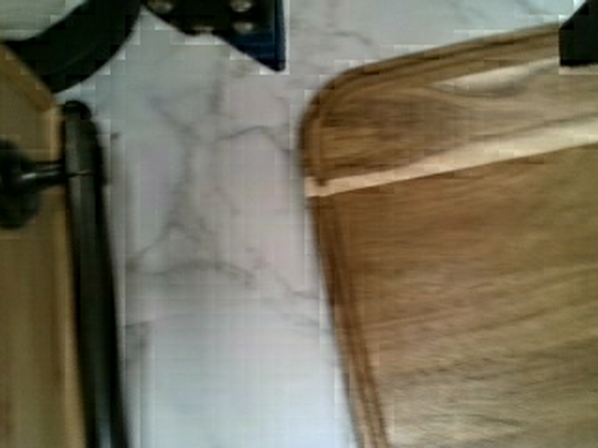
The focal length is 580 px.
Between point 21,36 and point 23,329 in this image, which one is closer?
point 23,329

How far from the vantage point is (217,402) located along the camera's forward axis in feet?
1.18

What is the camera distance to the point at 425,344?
342mm

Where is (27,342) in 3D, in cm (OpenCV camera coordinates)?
(-14.5, 6.3, 31.2)

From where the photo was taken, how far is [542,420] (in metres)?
0.32

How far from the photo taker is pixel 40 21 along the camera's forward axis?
1.373 feet

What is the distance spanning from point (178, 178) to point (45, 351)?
0.14m

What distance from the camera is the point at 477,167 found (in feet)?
1.22

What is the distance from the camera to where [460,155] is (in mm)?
374

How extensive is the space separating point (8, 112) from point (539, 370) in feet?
1.15

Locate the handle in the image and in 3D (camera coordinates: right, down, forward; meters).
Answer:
(92, 299), at (-0.103, 0.038, 0.290)

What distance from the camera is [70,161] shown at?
1.027 feet

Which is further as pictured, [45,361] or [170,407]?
[170,407]

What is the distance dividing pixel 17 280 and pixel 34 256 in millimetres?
24

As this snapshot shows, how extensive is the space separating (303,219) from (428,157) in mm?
92

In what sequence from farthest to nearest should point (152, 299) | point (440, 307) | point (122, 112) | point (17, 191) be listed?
point (122, 112), point (152, 299), point (440, 307), point (17, 191)

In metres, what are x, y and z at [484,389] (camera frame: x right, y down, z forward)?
(0.107, 0.095, 0.331)

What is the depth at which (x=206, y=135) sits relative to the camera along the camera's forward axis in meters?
0.41
